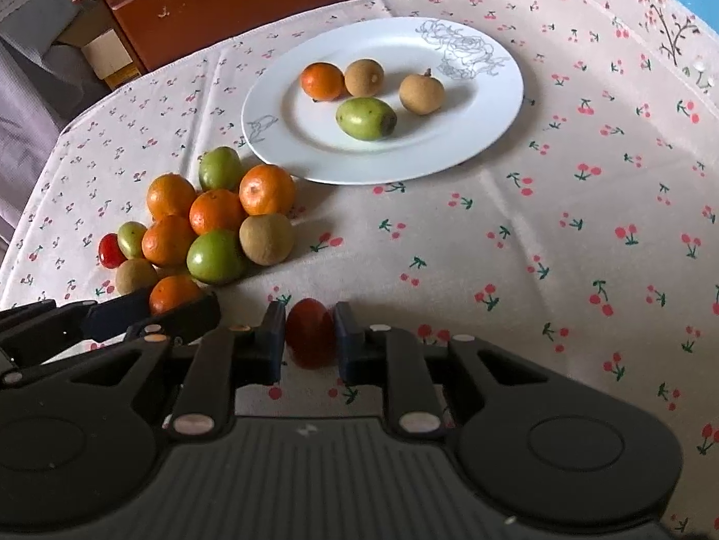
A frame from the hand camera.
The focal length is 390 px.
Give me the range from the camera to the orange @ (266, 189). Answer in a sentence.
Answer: As far as I can tell, the orange @ (266, 189) is 20.9 cm from the camera.
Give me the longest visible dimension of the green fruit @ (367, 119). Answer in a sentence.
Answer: The real-world length of the green fruit @ (367, 119) comes to approximately 3.7 cm.
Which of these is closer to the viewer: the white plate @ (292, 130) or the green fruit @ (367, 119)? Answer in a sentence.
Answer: Of the white plate @ (292, 130) and the green fruit @ (367, 119), the one in front from the camera's view is the green fruit.
